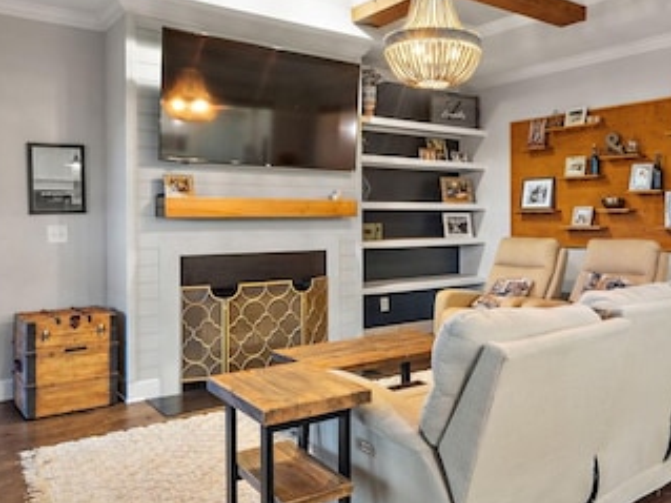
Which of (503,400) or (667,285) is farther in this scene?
(667,285)

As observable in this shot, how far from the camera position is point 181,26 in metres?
4.74

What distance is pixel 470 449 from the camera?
1935 millimetres

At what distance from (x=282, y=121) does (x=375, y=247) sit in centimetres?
148

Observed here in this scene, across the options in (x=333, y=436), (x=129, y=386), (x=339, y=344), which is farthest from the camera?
(x=129, y=386)

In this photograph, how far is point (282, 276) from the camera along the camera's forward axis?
5231 millimetres

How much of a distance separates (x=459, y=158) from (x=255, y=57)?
2.63 metres

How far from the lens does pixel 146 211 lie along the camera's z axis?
4.68m

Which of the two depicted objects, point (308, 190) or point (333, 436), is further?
point (308, 190)

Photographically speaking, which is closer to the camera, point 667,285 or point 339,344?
point 667,285

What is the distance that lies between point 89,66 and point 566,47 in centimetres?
374

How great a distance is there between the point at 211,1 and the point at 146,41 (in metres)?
0.53

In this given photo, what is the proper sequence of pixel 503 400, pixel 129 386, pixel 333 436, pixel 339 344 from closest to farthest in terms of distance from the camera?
pixel 503 400 < pixel 333 436 < pixel 339 344 < pixel 129 386

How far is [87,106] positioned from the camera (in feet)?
16.3

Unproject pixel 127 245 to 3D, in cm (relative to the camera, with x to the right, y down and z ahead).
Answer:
(-134, -5, 462)

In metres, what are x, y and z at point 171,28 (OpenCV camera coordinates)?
(-1.09, -1.53, 4.61)

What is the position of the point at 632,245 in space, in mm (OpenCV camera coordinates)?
(2300, -45, 4725)

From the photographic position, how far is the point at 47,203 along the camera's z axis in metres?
4.87

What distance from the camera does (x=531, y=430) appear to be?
2026mm

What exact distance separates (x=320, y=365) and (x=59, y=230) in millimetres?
2569

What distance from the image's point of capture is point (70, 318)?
4501 millimetres

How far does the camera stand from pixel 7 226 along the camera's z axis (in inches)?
188

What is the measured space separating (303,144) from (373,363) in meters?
2.35
